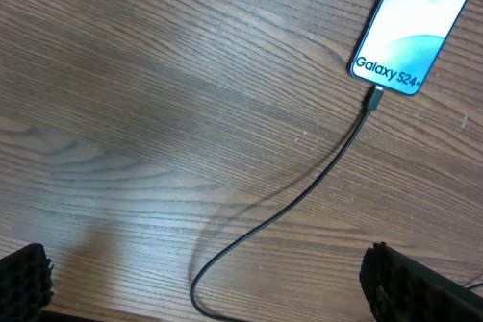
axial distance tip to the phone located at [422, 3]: 22.5cm.
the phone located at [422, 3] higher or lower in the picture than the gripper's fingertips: Higher.
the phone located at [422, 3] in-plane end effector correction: Right 19.2cm, up 7.0cm.
